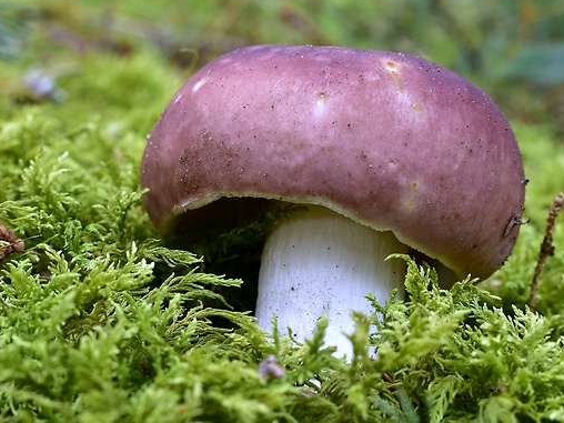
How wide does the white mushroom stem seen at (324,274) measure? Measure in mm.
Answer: Something like 31 millimetres.
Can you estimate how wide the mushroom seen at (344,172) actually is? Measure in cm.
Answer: I'd estimate 7.2 centimetres.
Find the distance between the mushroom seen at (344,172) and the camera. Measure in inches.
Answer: Its depth is about 6.8 inches.
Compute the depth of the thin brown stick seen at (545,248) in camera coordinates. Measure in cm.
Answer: Somewhere near 21.0 centimetres.
